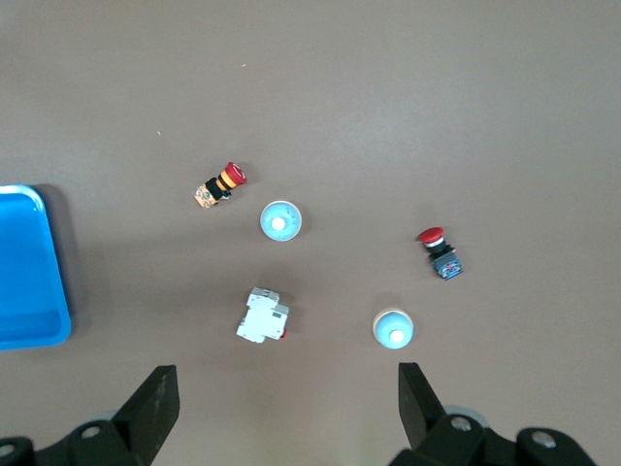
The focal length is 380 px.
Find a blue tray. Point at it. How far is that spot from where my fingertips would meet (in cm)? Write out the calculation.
Where the fingertips would meet: at (287, 371), depth ≈ 16.4 cm
Blue tray: at (33, 303), depth ≈ 62.8 cm
Forward = object depth - fingertip depth = 62.8 - 16.4 = 46.4 cm
Right of the fingertips ≈ -46.1 cm
Down from the fingertips ≈ 5.6 cm
Straight-line distance = sqrt(forward^2 + right^2 + down^2) = sqrt(46.4^2 + (-46.1)^2 + 5.6^2) = 65.6 cm
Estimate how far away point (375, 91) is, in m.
0.56
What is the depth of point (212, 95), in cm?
56.9
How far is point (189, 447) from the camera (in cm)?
67.3
